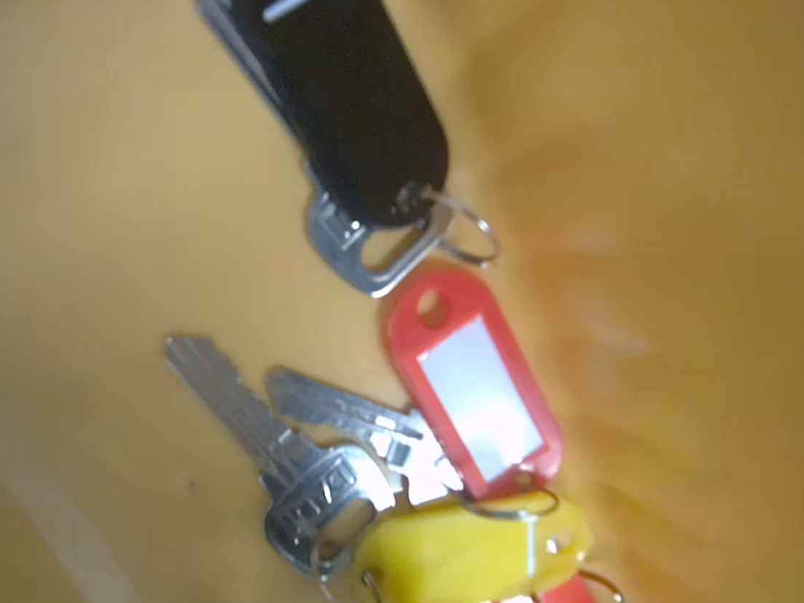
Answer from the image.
Q: Teleop here, how wide is the red-tagged key at (456, 355) so I can set the jaws (centimeters)?
A: ~2.2 centimeters.
Q: what is distance of the silver key at (316, 479) to the camera
Answer in centimeters.
A: ~9.6 centimeters.
Q: How long does the red-tagged key at (456, 355) measure from end to end (centimeters)?
A: ~4.7 centimeters.
